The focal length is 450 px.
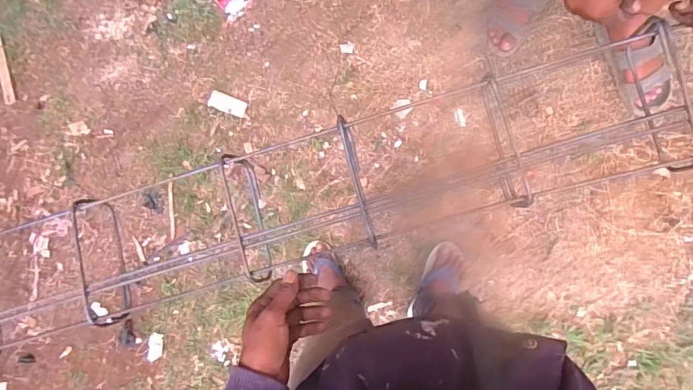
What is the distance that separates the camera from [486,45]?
1254mm

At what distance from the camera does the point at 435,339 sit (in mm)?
416

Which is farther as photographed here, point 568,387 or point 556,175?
point 556,175

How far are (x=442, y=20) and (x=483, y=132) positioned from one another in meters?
0.355

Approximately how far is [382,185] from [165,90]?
2.452 feet

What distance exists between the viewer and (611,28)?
117.8 cm

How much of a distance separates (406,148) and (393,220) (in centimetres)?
21.6

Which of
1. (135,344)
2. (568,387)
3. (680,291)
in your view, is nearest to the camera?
(568,387)

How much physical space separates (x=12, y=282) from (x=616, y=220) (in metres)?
1.859

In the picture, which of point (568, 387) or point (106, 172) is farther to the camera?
point (106, 172)

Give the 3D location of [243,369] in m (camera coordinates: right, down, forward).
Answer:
(-0.099, 0.168, 0.433)

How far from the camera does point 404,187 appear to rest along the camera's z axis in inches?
51.20

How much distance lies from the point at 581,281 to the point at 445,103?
611mm

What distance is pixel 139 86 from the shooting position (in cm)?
142.8

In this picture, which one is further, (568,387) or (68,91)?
(68,91)

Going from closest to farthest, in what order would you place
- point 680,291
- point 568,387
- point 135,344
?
point 568,387 < point 680,291 < point 135,344

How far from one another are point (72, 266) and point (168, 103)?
59.3 cm

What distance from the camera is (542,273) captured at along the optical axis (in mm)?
1211

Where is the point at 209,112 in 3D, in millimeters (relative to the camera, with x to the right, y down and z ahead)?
(-424, -256, 1393)

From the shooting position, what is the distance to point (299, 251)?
134.6 cm

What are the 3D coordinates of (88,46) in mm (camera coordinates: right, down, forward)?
(-834, -480, 1452)

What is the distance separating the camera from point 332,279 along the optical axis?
1.277m

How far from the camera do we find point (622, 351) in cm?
120.8
